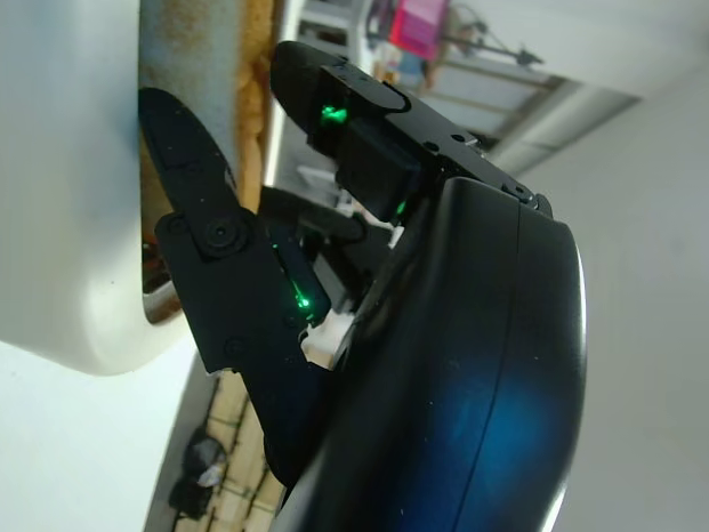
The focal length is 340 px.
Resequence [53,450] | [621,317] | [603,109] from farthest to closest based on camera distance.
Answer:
[603,109] > [621,317] > [53,450]

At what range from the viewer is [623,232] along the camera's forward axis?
2587 mm

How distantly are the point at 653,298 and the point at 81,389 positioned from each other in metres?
2.880

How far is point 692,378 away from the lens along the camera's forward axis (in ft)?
6.211

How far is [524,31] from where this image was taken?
9.173ft

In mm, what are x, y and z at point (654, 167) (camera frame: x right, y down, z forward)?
(2214, -729, 2563)

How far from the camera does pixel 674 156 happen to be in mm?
2450

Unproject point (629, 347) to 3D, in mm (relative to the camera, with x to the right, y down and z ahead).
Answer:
(1755, 520, 2250)

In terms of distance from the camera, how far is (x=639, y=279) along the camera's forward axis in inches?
92.54

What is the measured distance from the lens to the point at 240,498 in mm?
3387

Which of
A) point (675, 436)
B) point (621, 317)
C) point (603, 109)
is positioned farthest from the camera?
point (603, 109)

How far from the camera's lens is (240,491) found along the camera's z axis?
3.428 m

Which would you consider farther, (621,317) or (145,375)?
(621,317)

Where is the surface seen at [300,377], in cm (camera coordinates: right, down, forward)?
(-1.1, 2.2, 6.9)

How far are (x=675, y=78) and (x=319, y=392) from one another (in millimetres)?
3922

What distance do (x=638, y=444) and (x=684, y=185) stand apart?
5.535 feet

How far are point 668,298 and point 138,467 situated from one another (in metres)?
2.782

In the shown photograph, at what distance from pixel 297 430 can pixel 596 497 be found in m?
2.847

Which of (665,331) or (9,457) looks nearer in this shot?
(9,457)

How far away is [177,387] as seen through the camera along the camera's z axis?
21.52 inches

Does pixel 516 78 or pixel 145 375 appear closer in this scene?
pixel 145 375

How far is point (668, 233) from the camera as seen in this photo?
7.499ft

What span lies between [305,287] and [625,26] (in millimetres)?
3643
